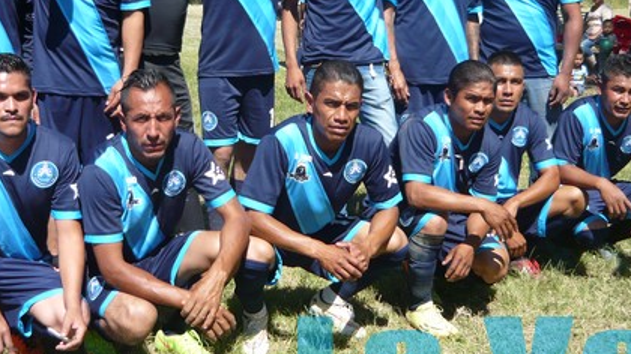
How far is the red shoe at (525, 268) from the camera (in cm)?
386.0
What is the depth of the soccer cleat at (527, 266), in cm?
386.0
